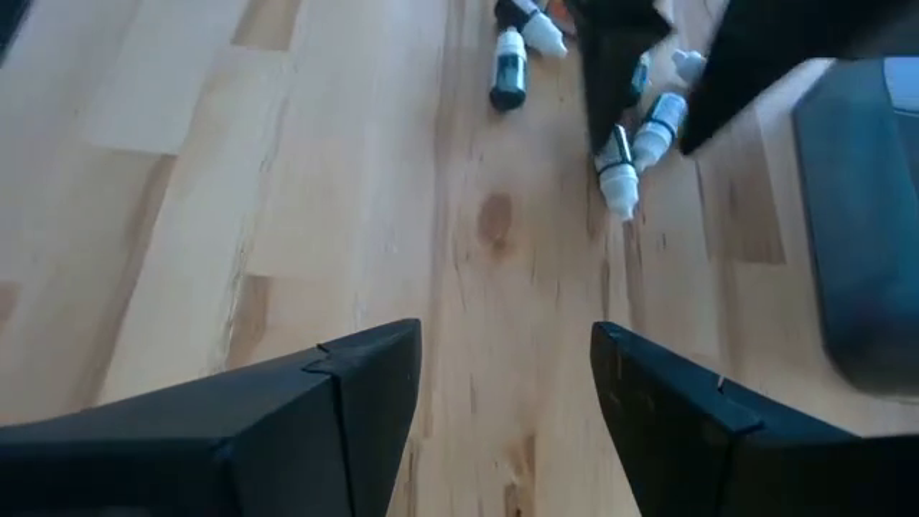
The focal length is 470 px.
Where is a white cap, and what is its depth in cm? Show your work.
Location: (618, 178)
Endpoints: (613, 166), (630, 218)
Apparent size = sqrt((630 - 613)^2 + (218 - 166)^2) = 55 px
True size ≈ 2.6 cm
Distance = focal length * true size / apparent size = 470 * 2.6 / 55 = 22.2 cm
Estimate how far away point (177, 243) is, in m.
0.207
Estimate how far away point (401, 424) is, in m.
0.086
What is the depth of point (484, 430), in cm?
19.4
